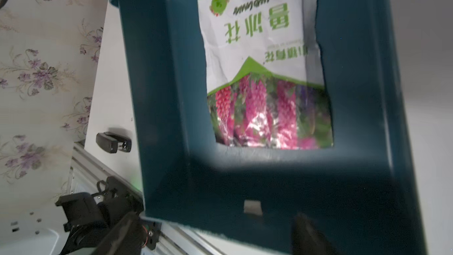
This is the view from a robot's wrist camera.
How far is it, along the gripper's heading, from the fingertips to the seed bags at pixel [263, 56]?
10.9cm
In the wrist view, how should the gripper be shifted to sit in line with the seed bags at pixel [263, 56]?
4.0cm to the right and 3.7cm up
